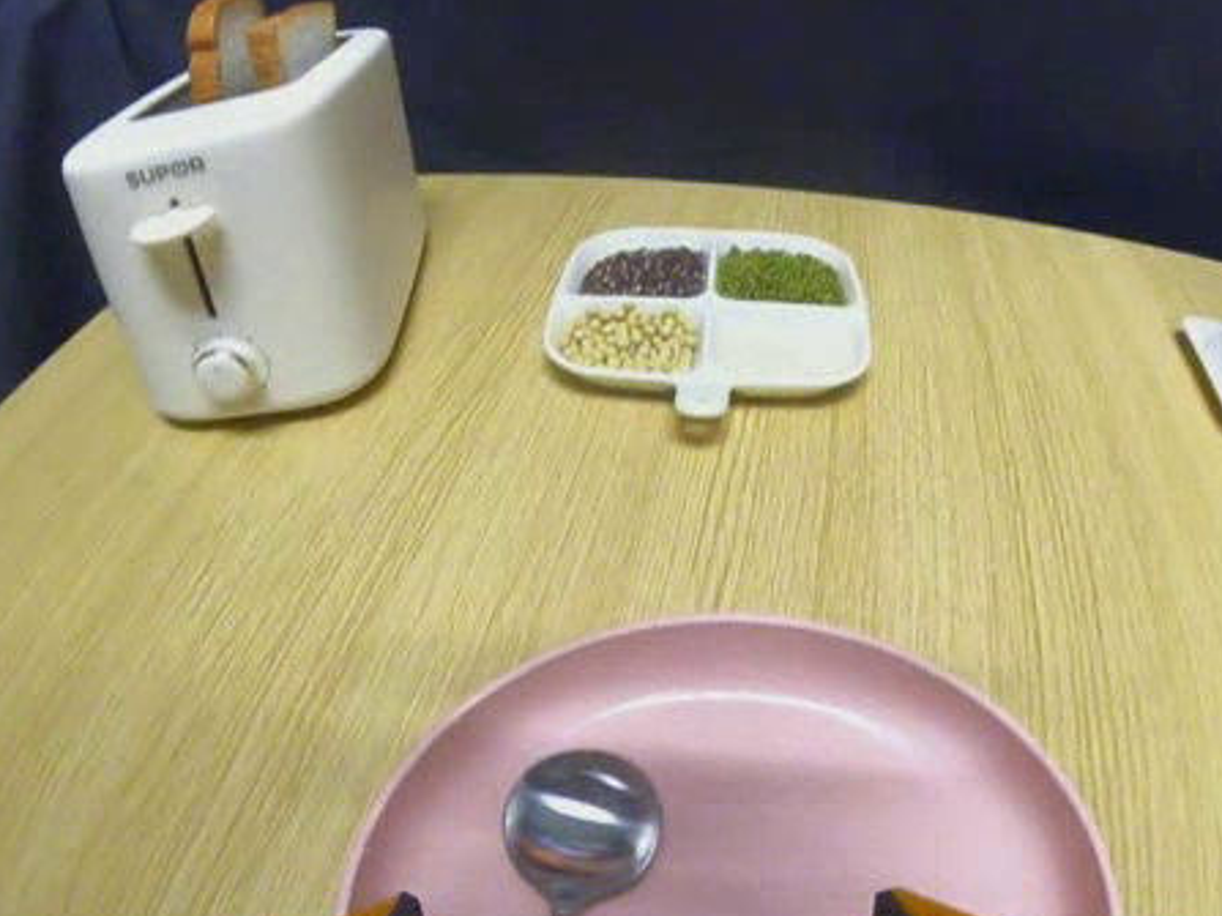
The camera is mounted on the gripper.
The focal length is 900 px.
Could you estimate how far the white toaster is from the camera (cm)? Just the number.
32.3
